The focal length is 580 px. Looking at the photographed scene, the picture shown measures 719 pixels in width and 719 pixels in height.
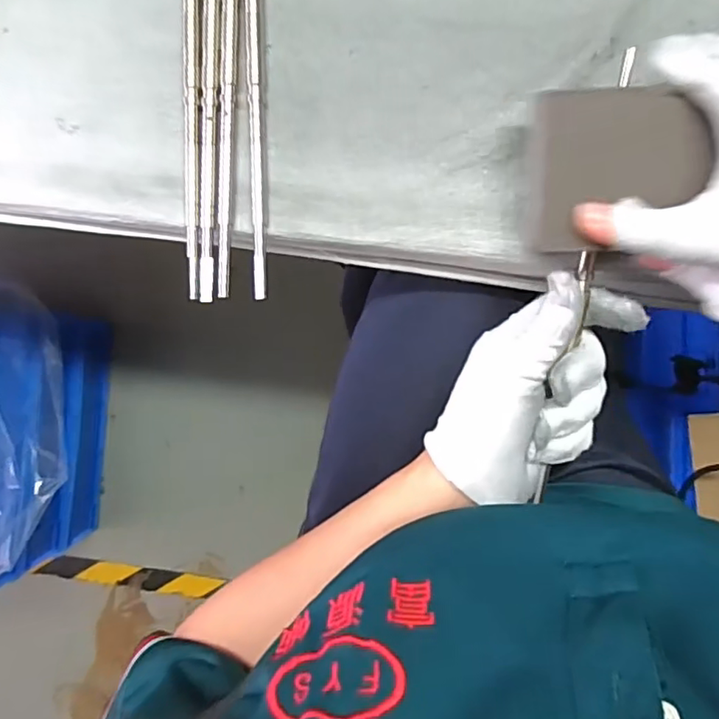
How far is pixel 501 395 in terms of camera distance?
28.6cm

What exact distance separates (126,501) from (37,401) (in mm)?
306

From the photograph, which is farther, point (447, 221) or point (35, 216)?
point (35, 216)

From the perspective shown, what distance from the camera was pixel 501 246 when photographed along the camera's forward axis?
28.5 centimetres

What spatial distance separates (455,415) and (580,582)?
0.329 feet

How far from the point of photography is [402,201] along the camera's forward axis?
29.0 cm

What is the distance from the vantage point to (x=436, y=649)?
21.4cm

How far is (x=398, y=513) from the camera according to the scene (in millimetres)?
296

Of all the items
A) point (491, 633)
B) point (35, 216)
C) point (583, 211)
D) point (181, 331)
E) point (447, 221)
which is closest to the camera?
point (491, 633)

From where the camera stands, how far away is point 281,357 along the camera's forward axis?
44.38 inches

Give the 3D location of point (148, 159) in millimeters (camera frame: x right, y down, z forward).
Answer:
(-113, -108, 303)

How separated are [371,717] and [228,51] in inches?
11.91

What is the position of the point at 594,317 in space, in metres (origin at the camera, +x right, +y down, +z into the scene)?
(0.118, -0.022, 0.287)

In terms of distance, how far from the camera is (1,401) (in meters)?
0.788

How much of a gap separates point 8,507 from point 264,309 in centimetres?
51.4

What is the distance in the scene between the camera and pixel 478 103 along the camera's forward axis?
28.4 cm

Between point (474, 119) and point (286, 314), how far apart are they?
0.844m

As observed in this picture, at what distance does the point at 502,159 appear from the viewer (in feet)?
0.931

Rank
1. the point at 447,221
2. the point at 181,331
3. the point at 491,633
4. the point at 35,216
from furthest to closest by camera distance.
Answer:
the point at 181,331
the point at 35,216
the point at 447,221
the point at 491,633

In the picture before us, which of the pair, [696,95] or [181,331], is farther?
[181,331]

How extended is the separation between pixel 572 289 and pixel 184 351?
36.73 inches

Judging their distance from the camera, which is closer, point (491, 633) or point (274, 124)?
point (491, 633)

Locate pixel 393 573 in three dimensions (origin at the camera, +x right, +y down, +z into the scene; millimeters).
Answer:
(14, 83, 237)
